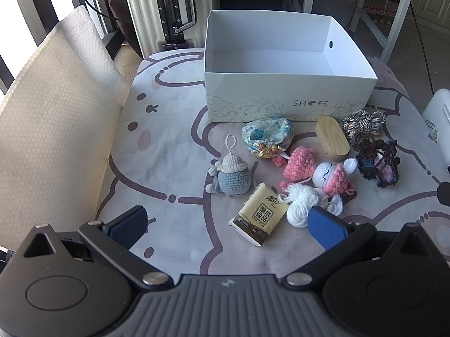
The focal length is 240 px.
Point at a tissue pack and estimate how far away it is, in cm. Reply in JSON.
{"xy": [259, 215], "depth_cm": 31.5}
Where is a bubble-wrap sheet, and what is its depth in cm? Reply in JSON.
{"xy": [42, 122], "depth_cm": 29.2}
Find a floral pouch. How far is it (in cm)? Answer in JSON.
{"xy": [267, 135], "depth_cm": 39.7}
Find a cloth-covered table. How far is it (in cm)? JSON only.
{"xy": [169, 148], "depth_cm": 42.6}
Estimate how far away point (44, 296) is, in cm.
4.2
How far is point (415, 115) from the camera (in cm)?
46.8
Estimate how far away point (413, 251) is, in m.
0.069
